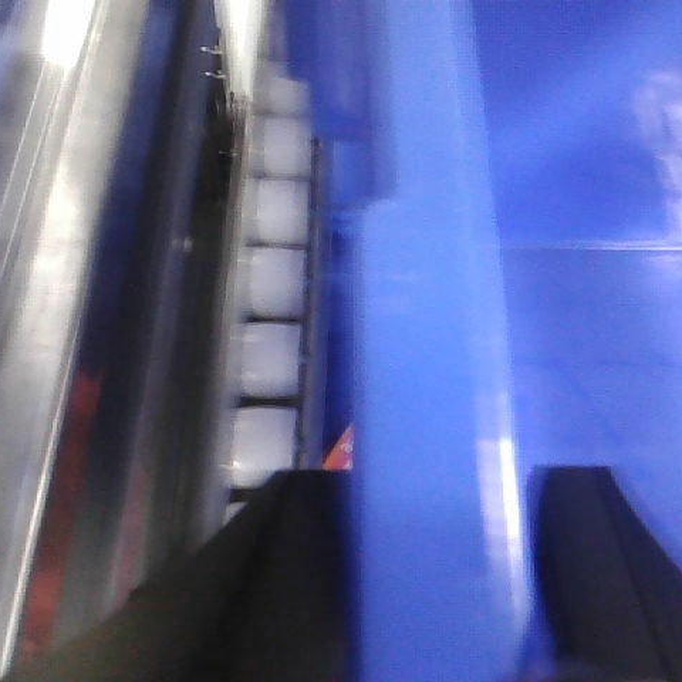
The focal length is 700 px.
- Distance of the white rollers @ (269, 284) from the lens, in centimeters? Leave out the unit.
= 31.8
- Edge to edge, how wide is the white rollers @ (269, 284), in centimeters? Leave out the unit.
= 2.6
